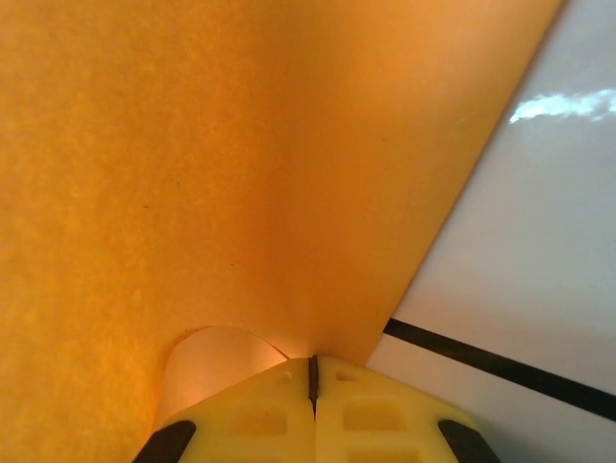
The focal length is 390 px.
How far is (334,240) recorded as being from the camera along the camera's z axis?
0.074 m

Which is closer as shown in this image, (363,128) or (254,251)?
(363,128)

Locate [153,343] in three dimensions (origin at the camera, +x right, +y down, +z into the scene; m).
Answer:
(-0.039, 0.028, 0.096)

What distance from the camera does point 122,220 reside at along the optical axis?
8.2 cm

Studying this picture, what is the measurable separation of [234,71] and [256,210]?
0.027 metres

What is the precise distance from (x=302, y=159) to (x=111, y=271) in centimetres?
4.9

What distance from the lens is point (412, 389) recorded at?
74 mm

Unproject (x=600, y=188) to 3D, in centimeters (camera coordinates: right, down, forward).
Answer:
(3.3, -0.5, 4.3)

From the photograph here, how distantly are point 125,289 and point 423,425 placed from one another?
0.221 ft

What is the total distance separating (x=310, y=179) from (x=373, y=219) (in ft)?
0.046

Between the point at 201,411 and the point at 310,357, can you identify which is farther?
the point at 310,357

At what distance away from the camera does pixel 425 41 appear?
0.051 m

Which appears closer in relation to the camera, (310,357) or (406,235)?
(406,235)

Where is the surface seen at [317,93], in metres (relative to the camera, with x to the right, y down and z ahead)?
(0.002, -0.023, 0.065)

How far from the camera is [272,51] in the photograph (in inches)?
2.58

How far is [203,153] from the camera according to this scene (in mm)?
78

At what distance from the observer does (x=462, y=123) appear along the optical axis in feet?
0.169

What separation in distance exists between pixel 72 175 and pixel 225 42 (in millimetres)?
40

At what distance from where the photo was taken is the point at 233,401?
0.229 feet

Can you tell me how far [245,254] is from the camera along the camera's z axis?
0.087 m
